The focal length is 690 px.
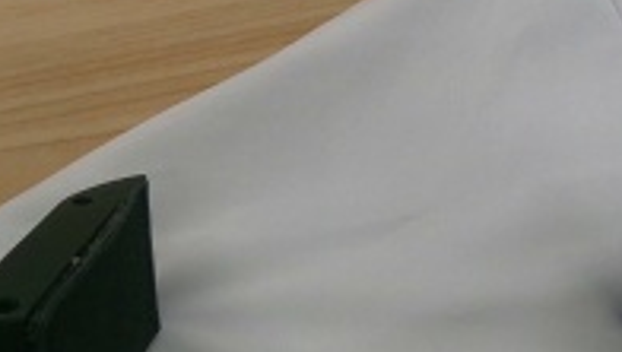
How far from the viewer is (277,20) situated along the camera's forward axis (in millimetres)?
139

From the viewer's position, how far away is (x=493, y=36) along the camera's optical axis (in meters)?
0.135

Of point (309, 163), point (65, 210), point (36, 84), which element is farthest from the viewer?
point (36, 84)

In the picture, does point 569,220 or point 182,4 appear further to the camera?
point 182,4

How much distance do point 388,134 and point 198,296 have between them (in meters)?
0.048

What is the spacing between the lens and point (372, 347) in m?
0.090

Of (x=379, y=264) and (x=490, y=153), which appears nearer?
(x=379, y=264)

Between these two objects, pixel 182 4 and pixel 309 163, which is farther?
pixel 182 4

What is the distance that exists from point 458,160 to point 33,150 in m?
0.076

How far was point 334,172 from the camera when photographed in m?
0.112

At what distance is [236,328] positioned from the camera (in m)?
0.093

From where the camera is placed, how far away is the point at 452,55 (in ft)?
0.435

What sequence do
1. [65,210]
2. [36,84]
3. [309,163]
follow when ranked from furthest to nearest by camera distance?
[36,84] → [309,163] → [65,210]

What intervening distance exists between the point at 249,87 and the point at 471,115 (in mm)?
41

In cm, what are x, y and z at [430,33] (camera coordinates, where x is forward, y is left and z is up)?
(13.5, -2.3, 2.8)

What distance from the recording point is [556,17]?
13.7 centimetres

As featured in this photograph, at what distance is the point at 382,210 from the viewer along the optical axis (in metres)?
0.107

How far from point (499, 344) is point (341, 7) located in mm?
78

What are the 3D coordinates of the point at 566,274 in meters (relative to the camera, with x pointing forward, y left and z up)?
(0.095, -0.036, -0.014)

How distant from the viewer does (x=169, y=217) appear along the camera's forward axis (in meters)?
0.102

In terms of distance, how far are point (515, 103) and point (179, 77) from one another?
64 mm

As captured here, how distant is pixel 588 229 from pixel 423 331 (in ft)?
0.095

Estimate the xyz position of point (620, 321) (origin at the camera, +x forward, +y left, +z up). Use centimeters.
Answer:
(9.2, -4.2, -2.0)
